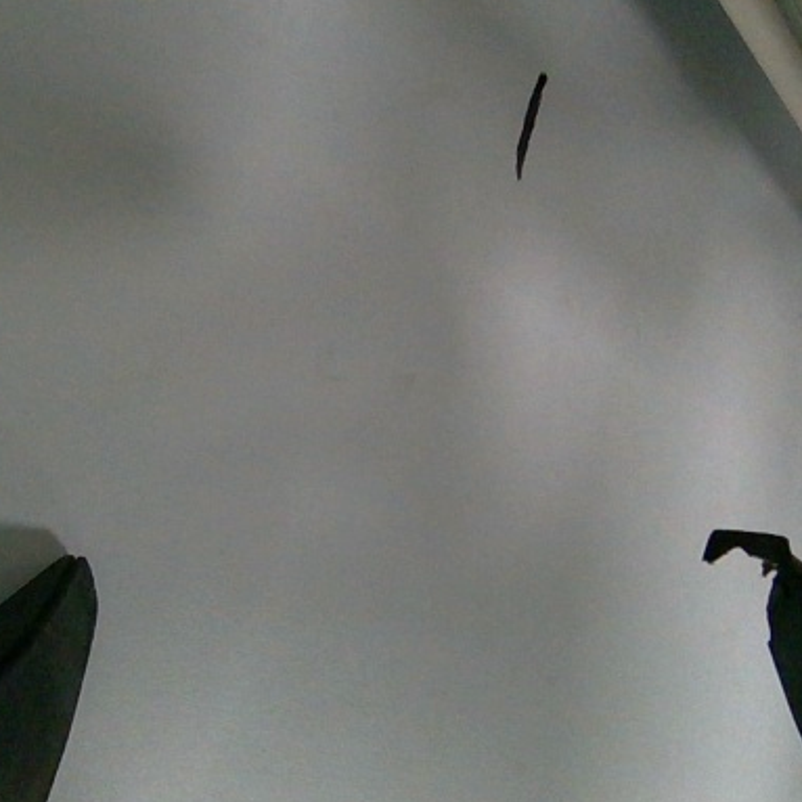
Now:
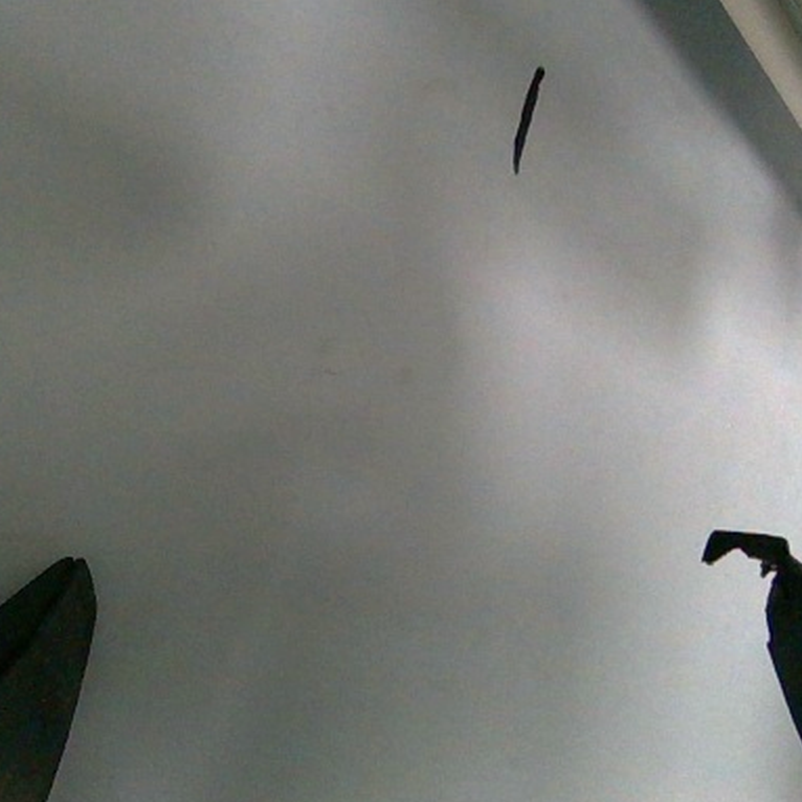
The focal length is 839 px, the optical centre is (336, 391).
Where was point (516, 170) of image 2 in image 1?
[519, 176]
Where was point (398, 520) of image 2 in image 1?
[401, 523]
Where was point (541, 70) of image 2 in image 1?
[544, 76]
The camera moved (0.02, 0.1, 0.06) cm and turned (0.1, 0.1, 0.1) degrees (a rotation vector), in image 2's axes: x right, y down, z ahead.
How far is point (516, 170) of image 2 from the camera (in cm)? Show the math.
In image 1: (519, 176)
Lens distortion: small
Corrected for the turn = (519, 176) rotated by (-0.1, -0.1, -0.1) degrees = (517, 177)
Shift in y = 177 - 170 = 7 px, too small to triangulate
Depth by eye: about 15.2 cm
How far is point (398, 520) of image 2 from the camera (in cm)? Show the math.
In image 1: (401, 523)
Lens distortion: small
Corrected for the turn = (401, 523) rotated by (-0.1, -0.1, -0.1) degrees = (400, 524)
Shift in y = 524 - 520 = 4 px, too small to triangulate
Depth by eye: about 13.6 cm
